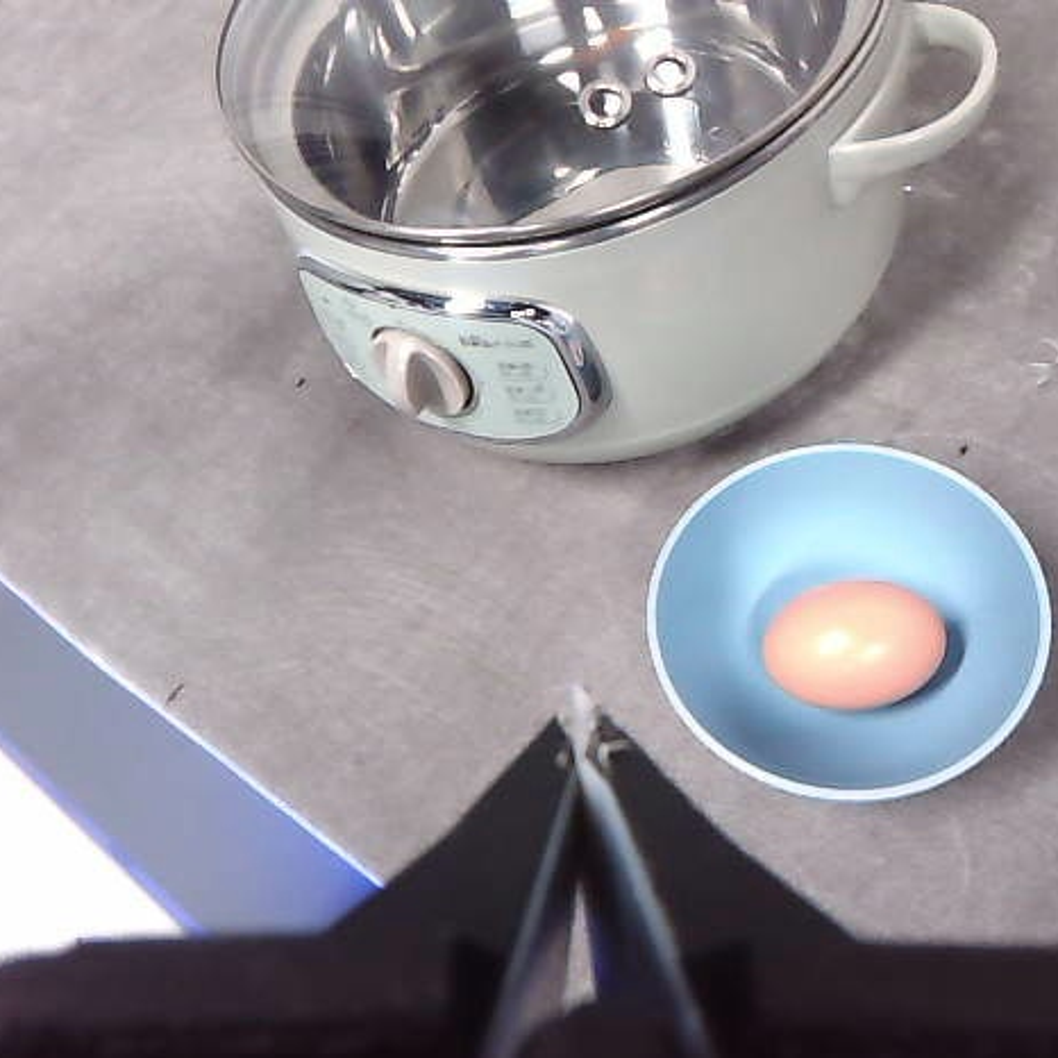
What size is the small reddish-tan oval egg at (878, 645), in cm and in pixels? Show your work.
Actual size ≈ 5.9 cm
Endpoints: (763, 645), (947, 645)
Size in pixels = 947 - 763 = 184 px
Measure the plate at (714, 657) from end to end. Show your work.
Actual size ≈ 12.0 cm
Endpoints: (648, 623), (1052, 623)
Size in pixels = 1052 - 648 = 404 px
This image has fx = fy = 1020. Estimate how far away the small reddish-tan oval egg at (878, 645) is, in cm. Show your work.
Distance from the camera = focal length × actual size / size in pixels = 1020 × 5.9 / 184 = 32.7 cm
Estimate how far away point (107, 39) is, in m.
0.69
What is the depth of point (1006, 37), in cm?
50.0
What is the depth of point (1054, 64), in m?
0.48
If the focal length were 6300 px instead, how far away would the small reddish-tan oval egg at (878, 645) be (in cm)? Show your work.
Distance from the camera = focal length × actual size / size in pixels = 6300 × 5.9 / 184 = 202.0 cm
